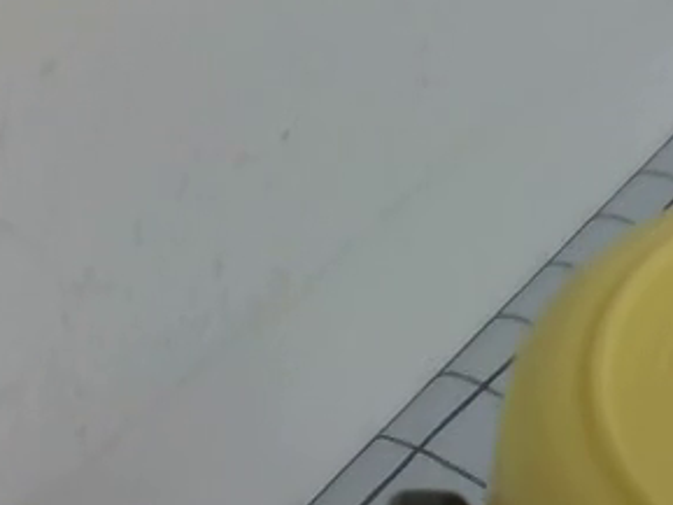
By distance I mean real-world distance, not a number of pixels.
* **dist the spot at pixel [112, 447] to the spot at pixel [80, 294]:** 65 mm
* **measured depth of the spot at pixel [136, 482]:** 490 mm
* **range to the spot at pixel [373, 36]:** 515 mm
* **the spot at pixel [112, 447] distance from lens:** 473 mm
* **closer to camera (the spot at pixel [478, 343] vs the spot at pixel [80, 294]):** the spot at pixel [80, 294]
